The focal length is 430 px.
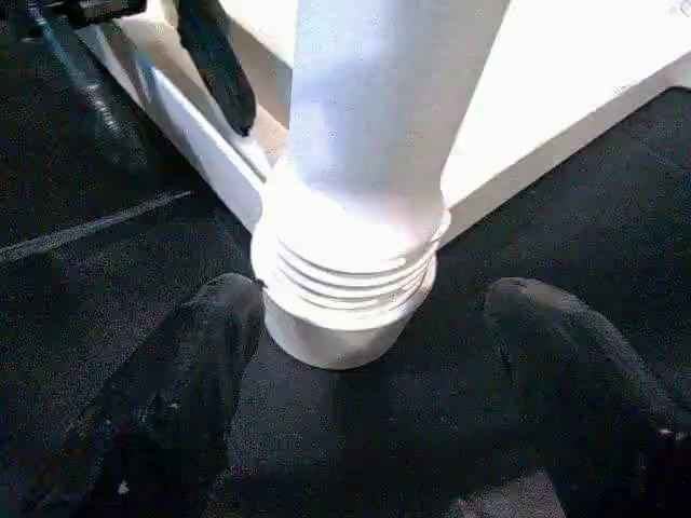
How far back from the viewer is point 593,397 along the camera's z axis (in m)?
0.071

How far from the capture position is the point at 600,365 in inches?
2.79

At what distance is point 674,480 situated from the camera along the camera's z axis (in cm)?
5.8

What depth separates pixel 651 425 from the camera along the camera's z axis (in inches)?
2.41

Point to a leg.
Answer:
(379,163)

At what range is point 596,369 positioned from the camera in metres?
0.071
